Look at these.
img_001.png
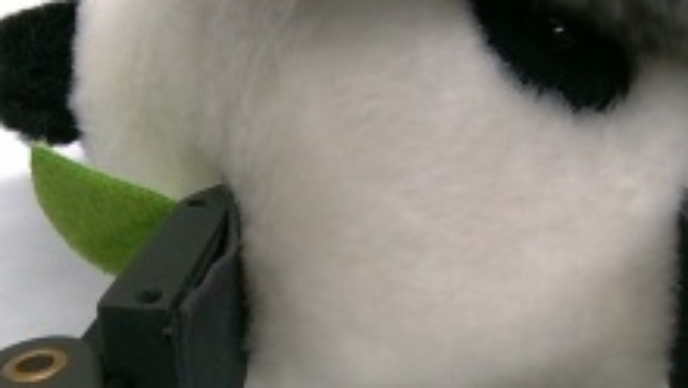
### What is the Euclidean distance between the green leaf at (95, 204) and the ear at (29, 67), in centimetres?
4.9 centimeters

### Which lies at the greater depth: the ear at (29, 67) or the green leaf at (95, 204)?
the ear

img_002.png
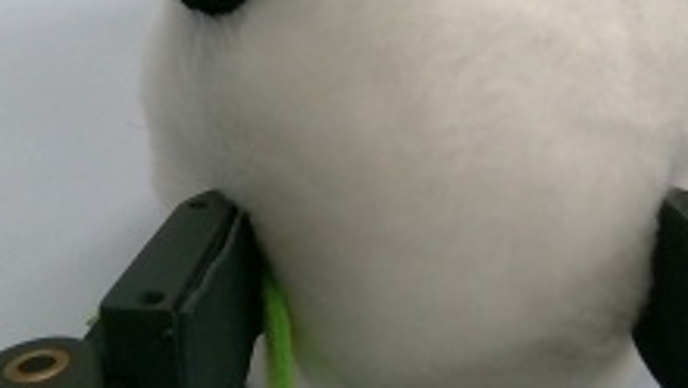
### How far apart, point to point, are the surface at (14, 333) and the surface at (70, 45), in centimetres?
9.3 centimeters

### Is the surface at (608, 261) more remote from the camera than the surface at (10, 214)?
no

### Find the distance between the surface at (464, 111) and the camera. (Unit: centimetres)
7.8 centimeters

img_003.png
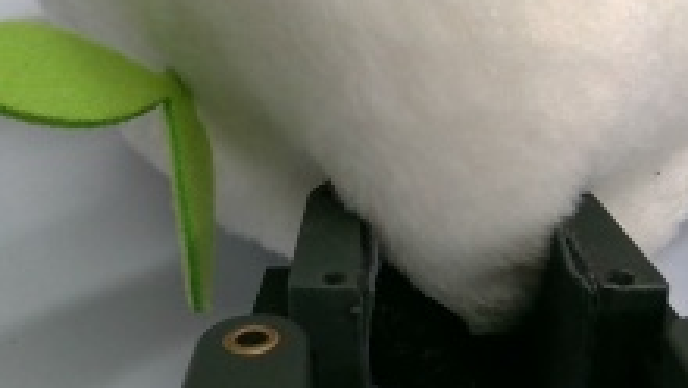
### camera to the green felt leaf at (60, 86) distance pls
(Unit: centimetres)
8.6 centimeters

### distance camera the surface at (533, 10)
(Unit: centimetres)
9.0 centimeters

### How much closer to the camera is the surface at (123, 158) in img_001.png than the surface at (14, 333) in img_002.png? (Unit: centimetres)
3.5 centimeters

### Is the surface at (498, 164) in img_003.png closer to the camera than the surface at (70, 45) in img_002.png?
yes

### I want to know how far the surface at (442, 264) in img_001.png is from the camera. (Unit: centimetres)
9.4 centimeters

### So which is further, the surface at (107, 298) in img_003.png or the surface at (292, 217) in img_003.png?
the surface at (107, 298) in img_003.png

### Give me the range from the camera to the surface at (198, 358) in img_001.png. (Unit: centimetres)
7.4 centimeters

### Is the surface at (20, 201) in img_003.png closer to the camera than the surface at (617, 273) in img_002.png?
no

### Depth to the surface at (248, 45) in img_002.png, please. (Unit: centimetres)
8.5 centimeters

